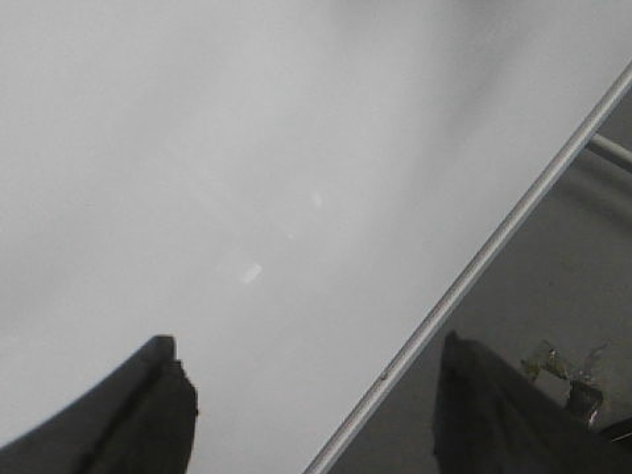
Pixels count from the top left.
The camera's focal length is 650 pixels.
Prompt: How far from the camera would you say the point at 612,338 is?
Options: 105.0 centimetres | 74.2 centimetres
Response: 105.0 centimetres

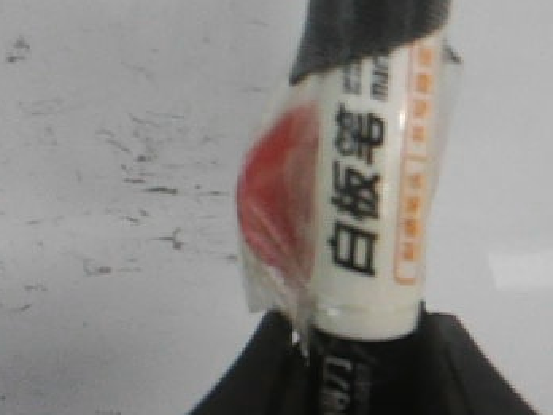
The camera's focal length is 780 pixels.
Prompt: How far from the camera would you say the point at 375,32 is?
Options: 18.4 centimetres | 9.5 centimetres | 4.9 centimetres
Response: 9.5 centimetres

